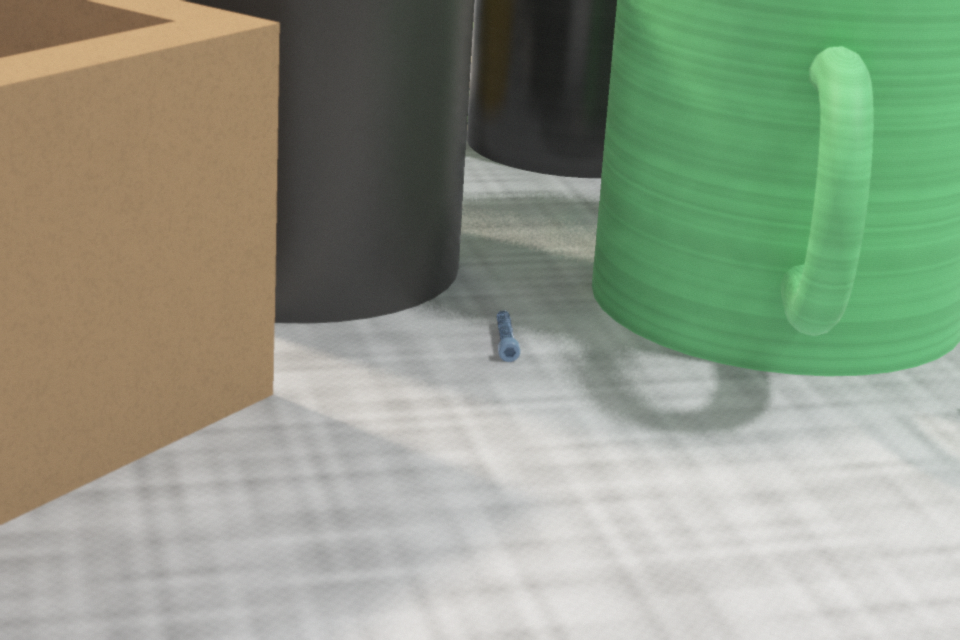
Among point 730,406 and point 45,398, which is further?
point 730,406

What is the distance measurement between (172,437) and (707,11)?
0.137 m

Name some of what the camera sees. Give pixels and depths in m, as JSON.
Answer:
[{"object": "mug", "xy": [751, 179], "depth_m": 0.357}]

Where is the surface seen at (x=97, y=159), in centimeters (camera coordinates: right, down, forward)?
(-6.4, -2.7, 28.8)

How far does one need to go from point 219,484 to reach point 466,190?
183 millimetres

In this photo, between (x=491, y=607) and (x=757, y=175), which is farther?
(x=757, y=175)

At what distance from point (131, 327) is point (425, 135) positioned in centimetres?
9.8

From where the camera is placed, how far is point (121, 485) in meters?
0.307

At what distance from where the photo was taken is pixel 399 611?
274 mm

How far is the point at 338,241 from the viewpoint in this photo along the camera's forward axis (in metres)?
0.375

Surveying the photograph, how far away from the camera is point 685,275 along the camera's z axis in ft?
1.220

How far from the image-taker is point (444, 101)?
38.1 centimetres

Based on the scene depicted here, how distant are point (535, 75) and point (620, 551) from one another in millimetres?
217

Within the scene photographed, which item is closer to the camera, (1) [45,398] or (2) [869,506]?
(1) [45,398]

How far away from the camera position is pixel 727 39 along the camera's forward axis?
350mm

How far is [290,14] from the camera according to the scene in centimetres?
35.4

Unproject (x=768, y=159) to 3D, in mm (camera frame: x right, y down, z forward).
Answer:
(59, -33, 355)

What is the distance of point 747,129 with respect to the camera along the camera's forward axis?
0.354m
